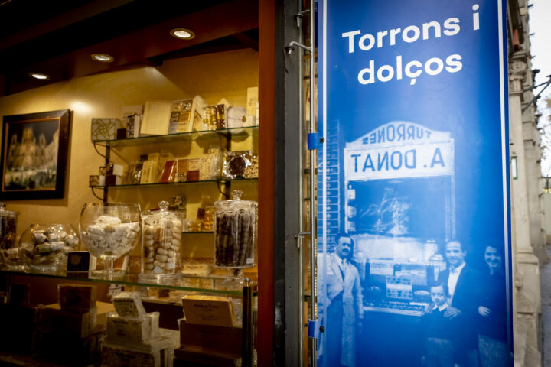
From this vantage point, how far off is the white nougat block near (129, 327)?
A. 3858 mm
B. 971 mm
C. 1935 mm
C
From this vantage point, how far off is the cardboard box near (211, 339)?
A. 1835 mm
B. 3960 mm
A
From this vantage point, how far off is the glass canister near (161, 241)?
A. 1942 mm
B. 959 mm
A
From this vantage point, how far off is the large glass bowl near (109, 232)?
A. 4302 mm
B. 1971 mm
B
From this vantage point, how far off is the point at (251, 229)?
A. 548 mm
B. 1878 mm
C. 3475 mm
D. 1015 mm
B
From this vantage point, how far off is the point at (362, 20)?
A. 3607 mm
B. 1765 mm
B
